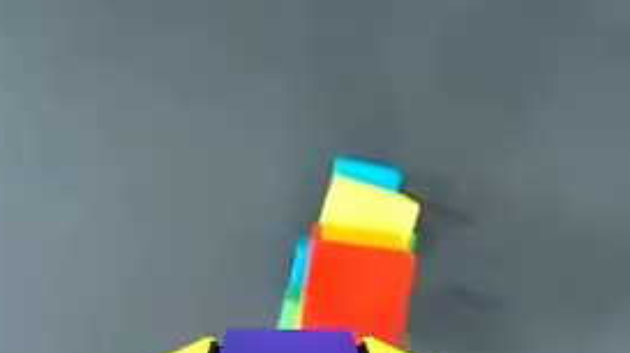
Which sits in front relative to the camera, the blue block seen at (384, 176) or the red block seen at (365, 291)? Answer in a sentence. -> Pretty sure it's the red block.
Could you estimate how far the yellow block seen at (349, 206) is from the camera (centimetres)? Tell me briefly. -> 16.4cm from the camera.
